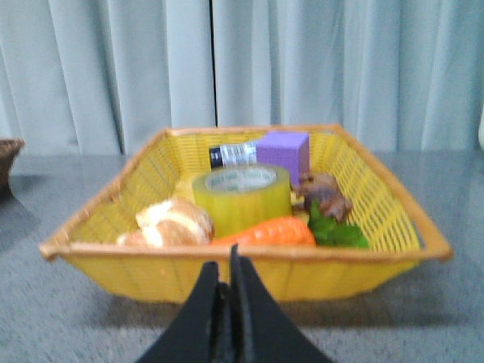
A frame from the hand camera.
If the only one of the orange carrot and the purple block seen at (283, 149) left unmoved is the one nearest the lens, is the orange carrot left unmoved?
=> yes
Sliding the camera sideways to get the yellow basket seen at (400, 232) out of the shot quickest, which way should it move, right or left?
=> left
